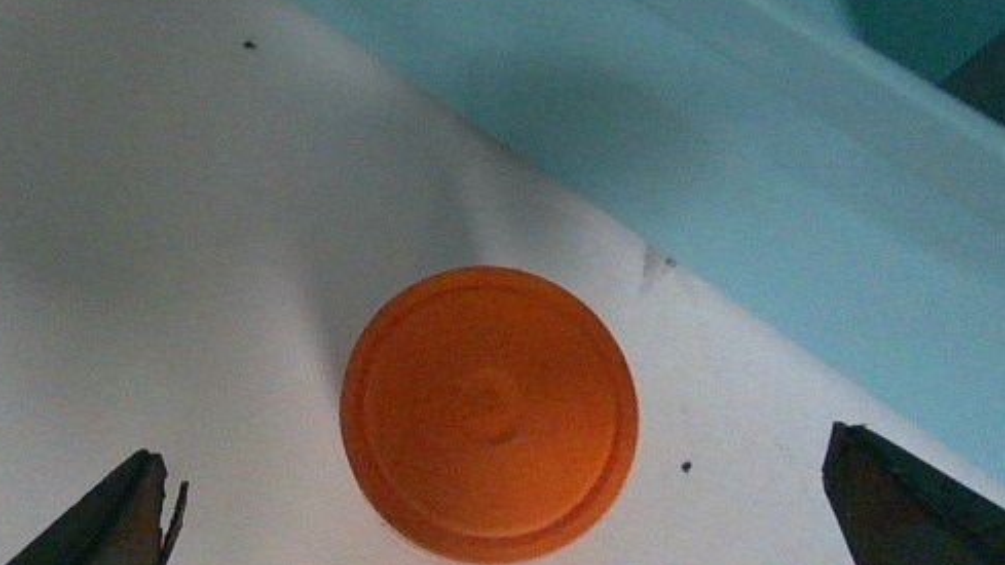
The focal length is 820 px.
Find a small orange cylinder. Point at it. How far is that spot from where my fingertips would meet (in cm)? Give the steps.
Where the fingertips would meet: at (462, 458), depth ≈ 10.0 cm
Small orange cylinder: at (490, 413), depth ≈ 12.5 cm
Forward = object depth − fingertip depth = 12.5 − 10.0 = 2.5 cm
Right of the fingertips ≈ 0.6 cm
Down from the fingertips ≈ -0.1 cm
Straight-line distance = √(forward² + right² + down²) = √(2.5² + 0.6² + (-0.1)²) = 2.6 cm
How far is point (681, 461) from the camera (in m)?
0.202
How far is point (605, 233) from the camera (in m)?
0.222
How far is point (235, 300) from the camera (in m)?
0.214
